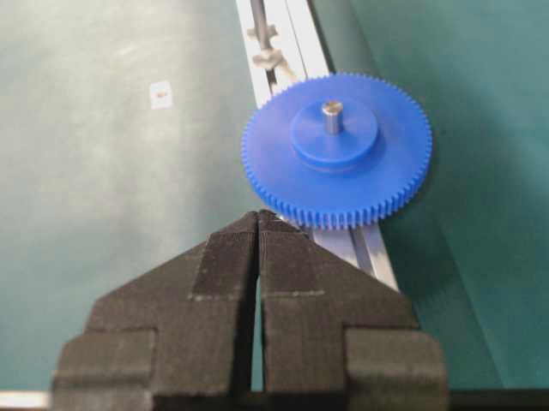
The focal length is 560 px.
<question>What's the range from the camera to the gear at <334, 190>? Tell me briefly.</question>
<answer>The estimated depth of the gear at <334, 190> from the camera is 0.319 m.</answer>
<question>Is pixel <389, 67> more than 1 m from where the picture was taken? Answer yes or no.</question>
<answer>no</answer>
